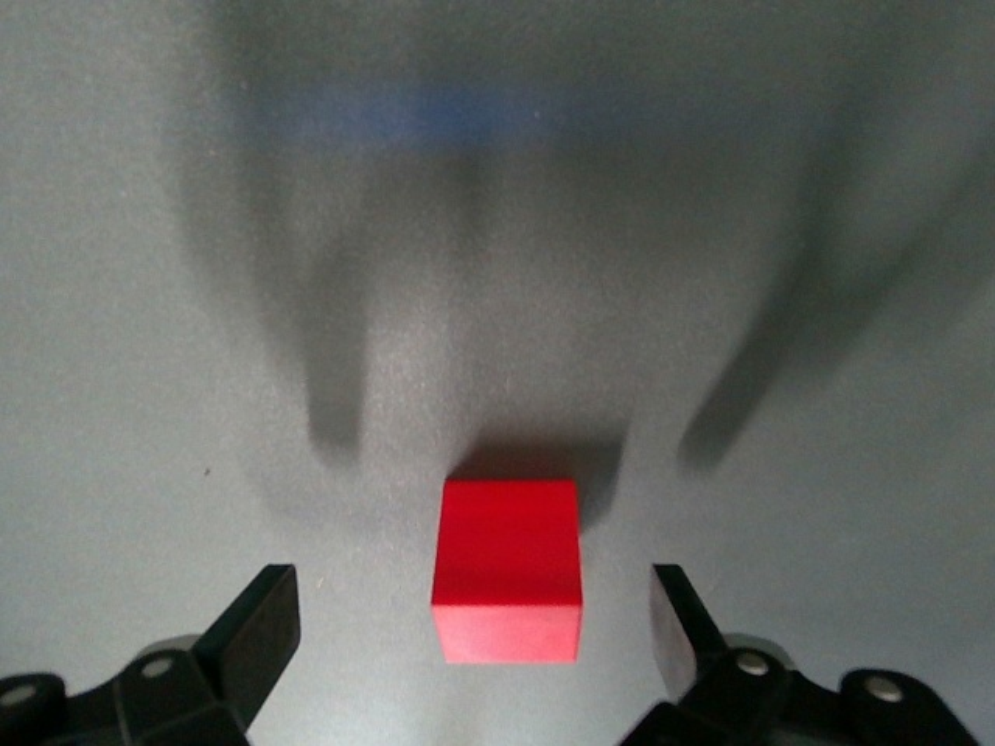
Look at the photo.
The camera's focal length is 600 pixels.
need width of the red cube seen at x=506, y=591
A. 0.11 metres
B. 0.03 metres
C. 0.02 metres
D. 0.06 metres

B

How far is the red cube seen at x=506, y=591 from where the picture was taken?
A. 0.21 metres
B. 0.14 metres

B

